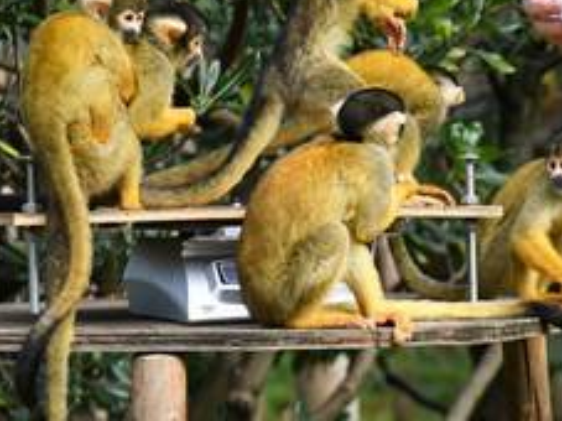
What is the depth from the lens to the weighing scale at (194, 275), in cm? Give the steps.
Opposite edges: (122, 278), (238, 278)
Real span across the line of sight ≈ 19.4 cm
Span in the image = 238 − 122 = 116 px
Focal length ≈ 2180 px
Distance = focal length × real span ÷ span in the image = 2180 × 19.4 ÷ 116 = 364.6 cm
